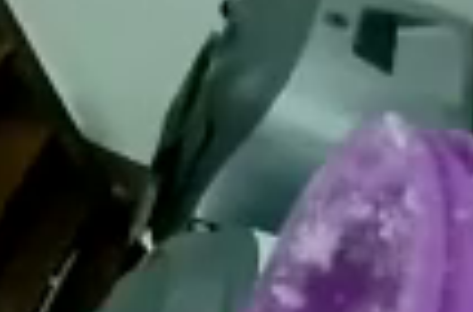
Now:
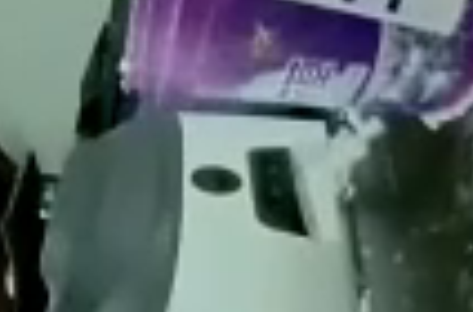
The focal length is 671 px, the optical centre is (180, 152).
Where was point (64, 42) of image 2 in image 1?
[165, 37]
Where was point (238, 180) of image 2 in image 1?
out of view
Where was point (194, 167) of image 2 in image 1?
out of view
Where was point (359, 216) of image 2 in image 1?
out of view
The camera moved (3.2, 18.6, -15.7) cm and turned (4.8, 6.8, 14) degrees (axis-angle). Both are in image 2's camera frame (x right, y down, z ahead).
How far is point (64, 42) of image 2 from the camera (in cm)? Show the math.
Match in image 1: (165, 37)
Lens distortion: small
Corrected for the turn = (165, 37) rotated by (-4.8, -6.8, -14) degrees = (65, 109)
Shift in y = 109 - 42 = 67 px
Pixels from centre = 109 - 152 = -43 px
Depth = (focal length * move down - pixels from centre * move ahead) / shift = (671 * 18.6 - (-43) * (-15.7)) / 67 = (12480.6 - 675.1) / 67 = 11805.5 / 67 = 176.2 cm
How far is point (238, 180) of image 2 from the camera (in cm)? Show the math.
Match in image 1: out of view, so can't triangulate
Depth by eye ~ 68.9 cm
